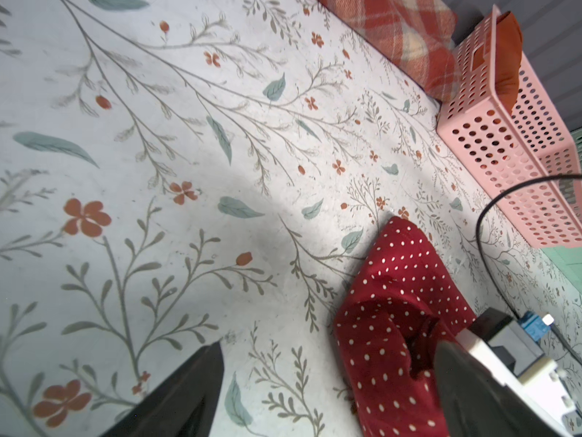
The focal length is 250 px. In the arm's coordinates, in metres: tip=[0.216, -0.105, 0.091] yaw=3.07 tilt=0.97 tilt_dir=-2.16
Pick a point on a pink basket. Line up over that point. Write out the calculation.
Pink basket: pixel (509, 149)
Spot straight below the gripper: (254, 338)
Error right in the image ~ 0.304 m
Error up in the image ~ 0.203 m
Image right, in the arm's axes = (cos(yaw), sin(yaw)) = (cos(3.07), sin(3.07)) = (-0.997, 0.072)
Image up, in the arm's axes = (-sin(yaw), cos(yaw)) = (-0.072, -0.997)
Move = error right * image right + error up * image up = 0.304 * (-0.997, 0.072) + 0.203 * (-0.072, -0.997) = (-0.318, -0.181) m
Target = tip + move = (0.216, -0.105) + (-0.318, -0.181) = (-0.102, -0.286) m
Distance to move = sqrt((-0.318)**2 + (-0.181)**2) = 0.366 m
Already lined up (within 0.02 m)? 0.366 >= 0.02, so no
